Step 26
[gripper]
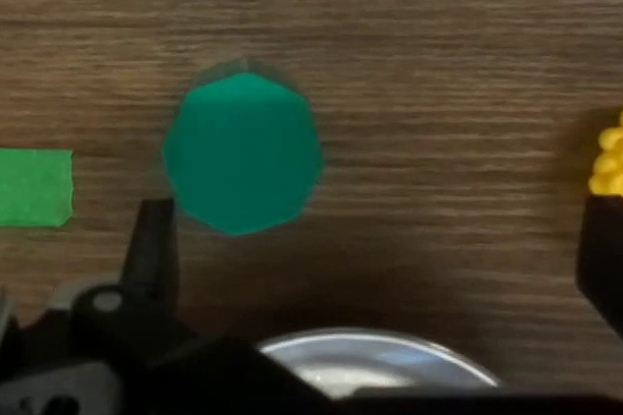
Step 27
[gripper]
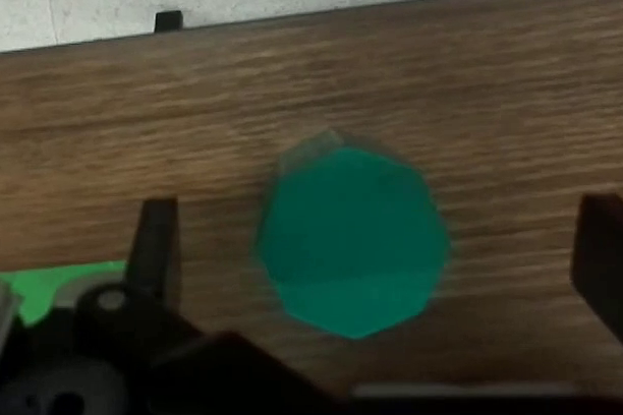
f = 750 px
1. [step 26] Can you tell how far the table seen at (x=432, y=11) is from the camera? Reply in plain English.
The estimated depth of the table seen at (x=432, y=11) from the camera is 8.4 inches.
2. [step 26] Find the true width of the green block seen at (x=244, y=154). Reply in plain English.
The width across the green block seen at (x=244, y=154) works out to 1.4 inches.
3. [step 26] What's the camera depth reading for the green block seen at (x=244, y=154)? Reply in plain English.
From where the picture was taken, the green block seen at (x=244, y=154) is about 6.8 inches away.
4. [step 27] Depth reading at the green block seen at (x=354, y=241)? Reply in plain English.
The z-distance from the camera to the green block seen at (x=354, y=241) is 5.7 inches.
